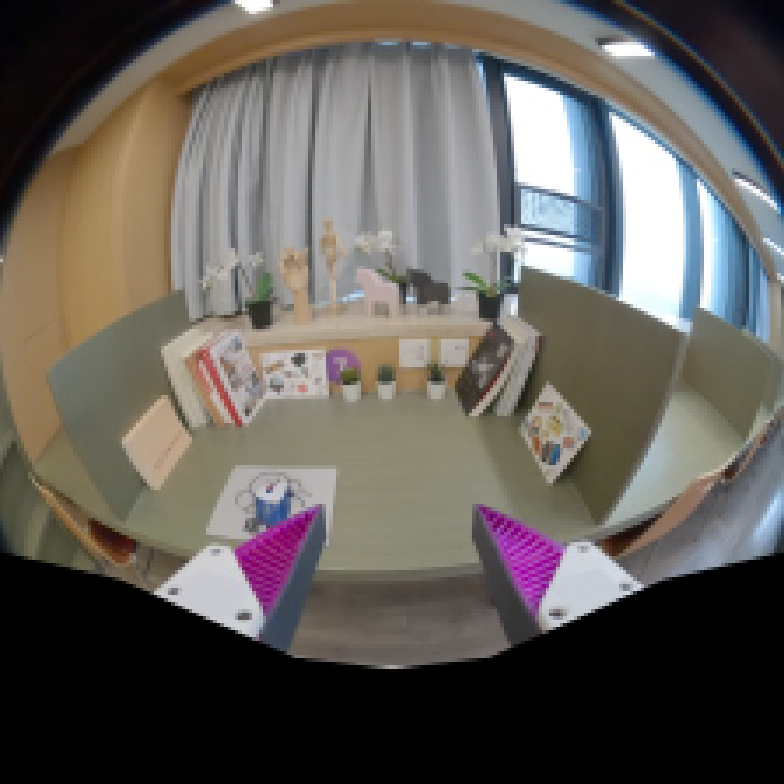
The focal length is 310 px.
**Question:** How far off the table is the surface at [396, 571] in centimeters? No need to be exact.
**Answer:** 0

